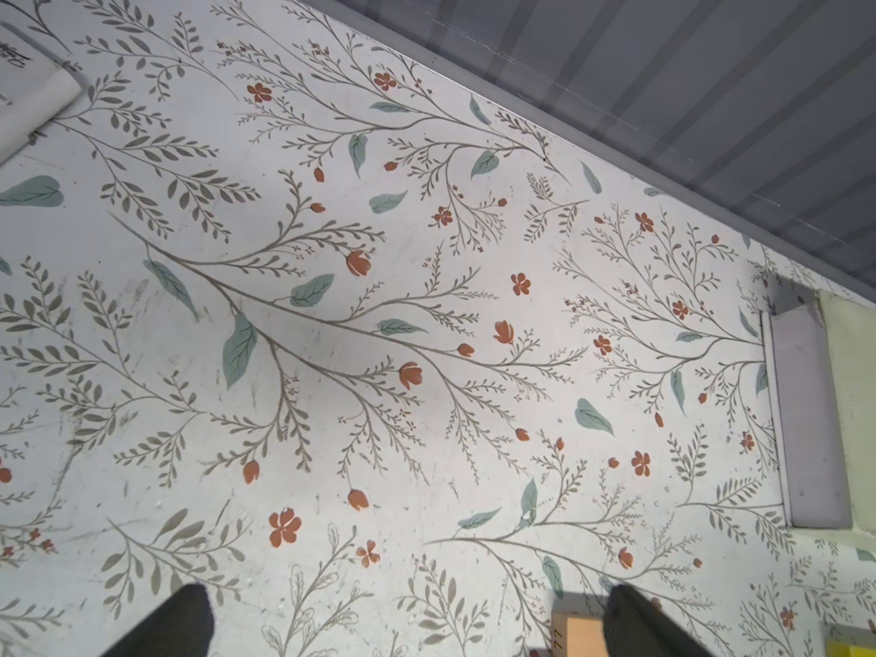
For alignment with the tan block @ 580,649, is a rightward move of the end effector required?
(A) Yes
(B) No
(A) Yes
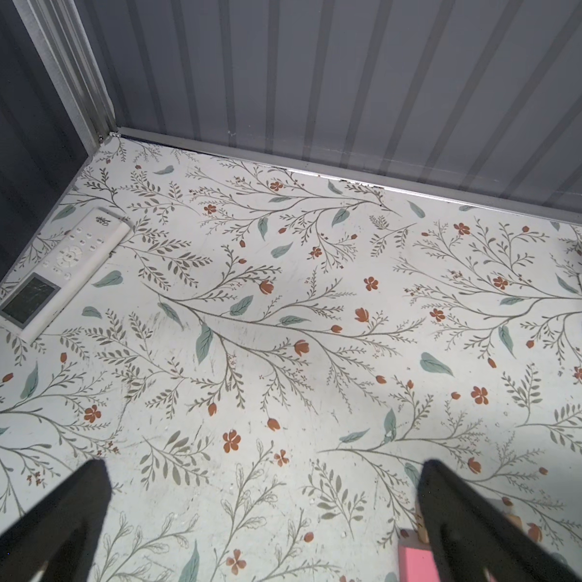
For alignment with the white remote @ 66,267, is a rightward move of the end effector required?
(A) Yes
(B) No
(B) No
